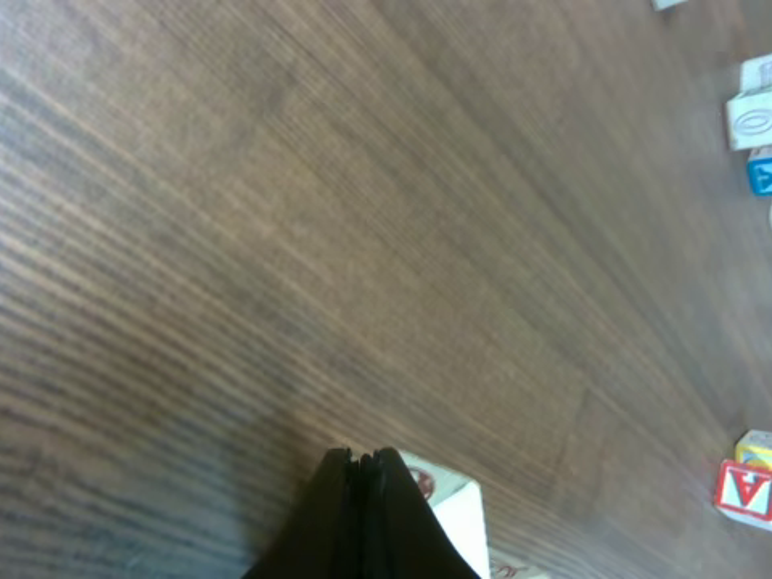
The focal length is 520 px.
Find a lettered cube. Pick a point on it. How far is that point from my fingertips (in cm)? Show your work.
Where the fingertips would meet: pixel (362, 475), depth: about 9.5 cm
Lettered cube: pixel (764, 110), depth: about 29.4 cm
Ahead = object depth - fingertip depth = 29.4 - 9.5 = 19.9 cm
Right of the fingertips: about 22.7 cm
Down from the fingertips: about -13.7 cm
Straight-line distance = sqrt(ahead^2 + right^2 + down^2) = sqrt(19.9^2 + 22.7^2 + (-13.7)^2) = 33.2 cm
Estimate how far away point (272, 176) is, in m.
0.12
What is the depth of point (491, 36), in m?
0.17
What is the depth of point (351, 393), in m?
0.13
